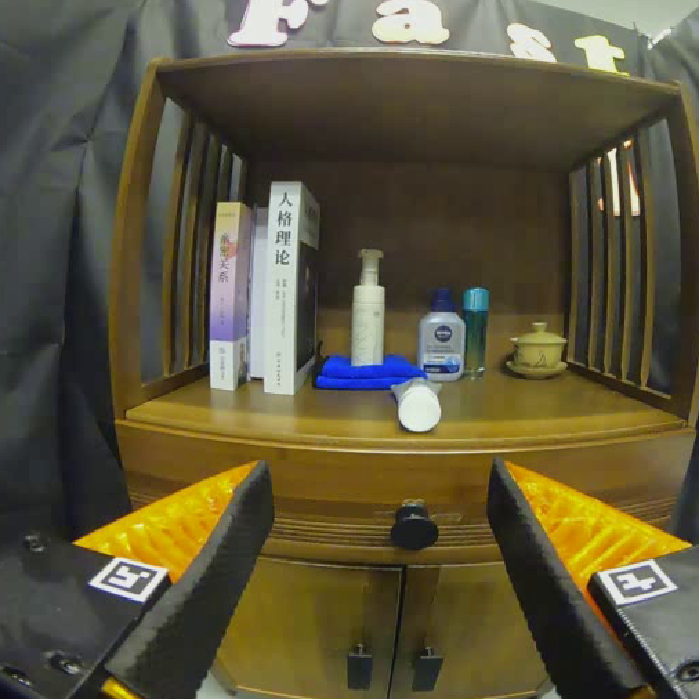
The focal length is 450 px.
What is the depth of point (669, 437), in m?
0.348
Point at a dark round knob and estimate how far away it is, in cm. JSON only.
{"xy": [416, 529], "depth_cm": 30.5}
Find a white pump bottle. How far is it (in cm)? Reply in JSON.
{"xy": [366, 294], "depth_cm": 60.0}
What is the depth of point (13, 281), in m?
0.650
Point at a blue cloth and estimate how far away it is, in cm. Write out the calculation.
Pixel: (343, 377)
Edges: (319, 372), (423, 372)
Size in the image = 423 - 319 = 104 px
Physical size: about 12.7 cm
Depth = focal length * physical size / size in the image = 450 * 12.7 / 104 = 55.0 cm
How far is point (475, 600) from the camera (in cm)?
32.0
